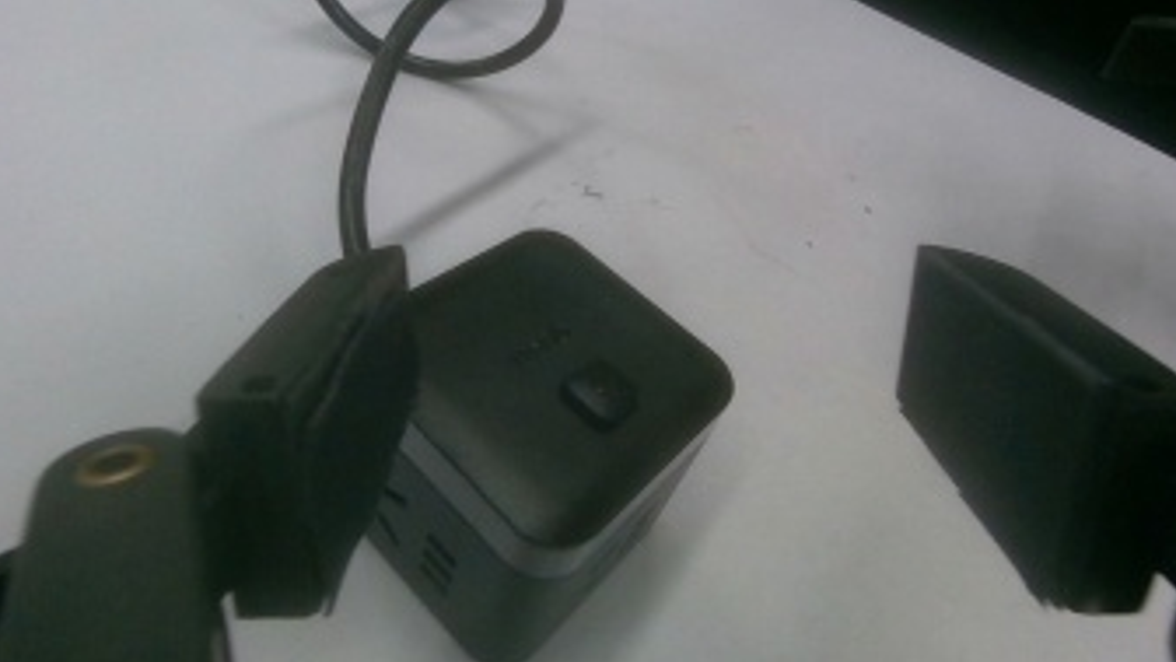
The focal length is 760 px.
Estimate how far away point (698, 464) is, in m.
0.21
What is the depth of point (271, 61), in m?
0.29
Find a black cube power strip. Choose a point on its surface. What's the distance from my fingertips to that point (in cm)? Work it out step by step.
Where the fingertips would meet: pixel (649, 299), depth ~ 11.4 cm
Black cube power strip: pixel (575, 394), depth ~ 14.0 cm
Forward = object depth - fingertip depth = 14.0 - 11.4 = 2.6 cm
Right of the fingertips ~ -1.1 cm
Down from the fingertips ~ 1.9 cm
Straight-line distance = sqrt(forward**2 + right**2 + down**2) = sqrt(2.6**2 + (-1.1)**2 + 1.9**2) = 3.4 cm
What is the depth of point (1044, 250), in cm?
33.6
